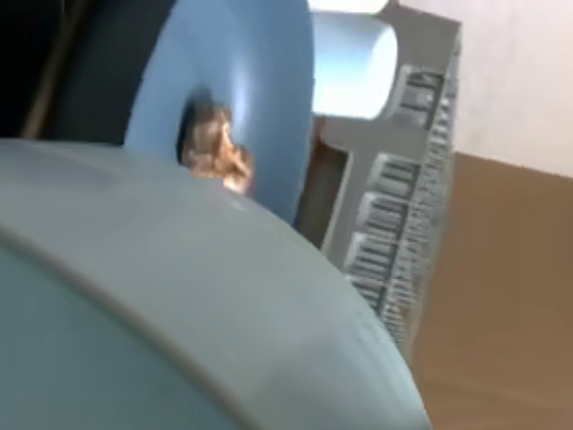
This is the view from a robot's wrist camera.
The bowl near (32, 395) and the spot at (522, 110) are ninety-seven centimetres apart.
The spot at (522, 110) lies at roughly ninety-nine centimetres from the camera.
The bowl near (32, 395) appears at a camera distance of thirteen centimetres.
The distance from the spot at (493, 263) to the spot at (396, 265) is sixty centimetres.
When the spot at (396, 265) and the spot at (528, 127) are compared by camera distance, the farther is the spot at (528, 127).
From the viewpoint of this photo, the spot at (379, 284) is fifty-nine centimetres away.
Comparing the spot at (449, 164) with the spot at (214, 253), the object at greater depth is the spot at (449, 164).
